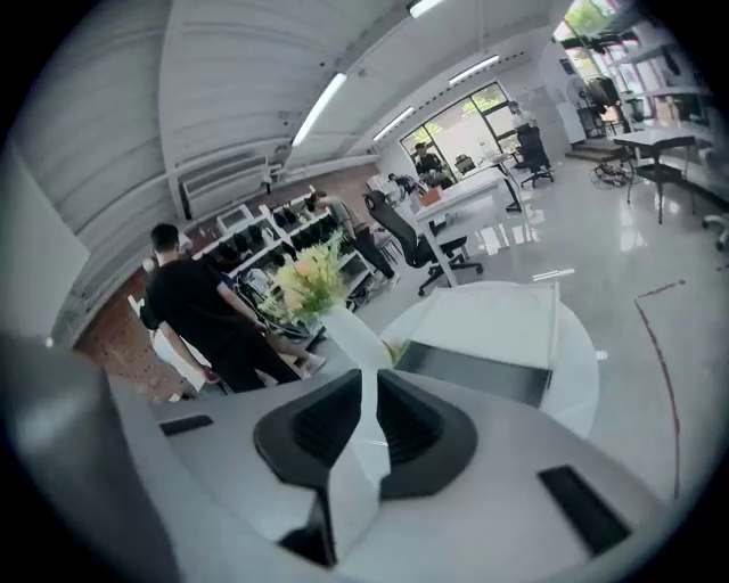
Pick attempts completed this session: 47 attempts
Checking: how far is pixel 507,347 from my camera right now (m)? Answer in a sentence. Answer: The camera is 0.18 m from pixel 507,347.
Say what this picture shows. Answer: A wide-angle view over a gripper shows a white vase of flowers near a round white table, in a bright workspace with people in the background.
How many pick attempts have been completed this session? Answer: 47 pick attempts have been completed this session.
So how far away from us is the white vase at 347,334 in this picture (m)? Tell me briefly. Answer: 0.33 m, roughly.
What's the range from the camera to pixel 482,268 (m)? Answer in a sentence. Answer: That's 1.43 m.
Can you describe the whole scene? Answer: The view is a round fisheye image of a bright indoor workspace with a pale shiny floor, long ceiling lights and large windows at the back. A grey gripper fills the bottom, with a white vase of flowers and a round white table just beyond it. Several people are around the room, near shelves on the left and desks with office chairs farther back.
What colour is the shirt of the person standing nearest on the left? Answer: Black.
